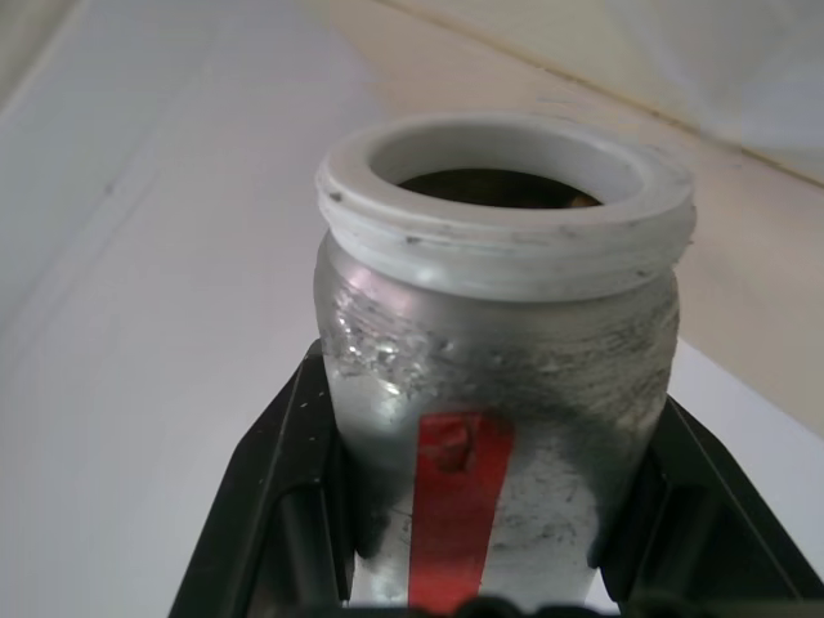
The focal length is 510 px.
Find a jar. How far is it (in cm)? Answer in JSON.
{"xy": [498, 328], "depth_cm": 5.3}
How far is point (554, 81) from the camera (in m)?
0.271
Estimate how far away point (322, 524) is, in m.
0.061
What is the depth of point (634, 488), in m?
0.066
